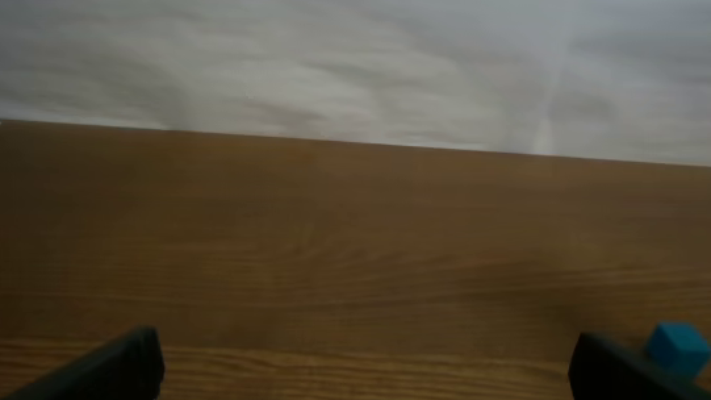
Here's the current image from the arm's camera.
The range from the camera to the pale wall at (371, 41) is 56.7 centimetres.
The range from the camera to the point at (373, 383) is 28.5 centimetres.
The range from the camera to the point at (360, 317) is 33.6 centimetres.
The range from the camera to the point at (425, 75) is 58.7 centimetres.
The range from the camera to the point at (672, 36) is 55.2 centimetres.
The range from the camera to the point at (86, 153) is 55.1 centimetres.
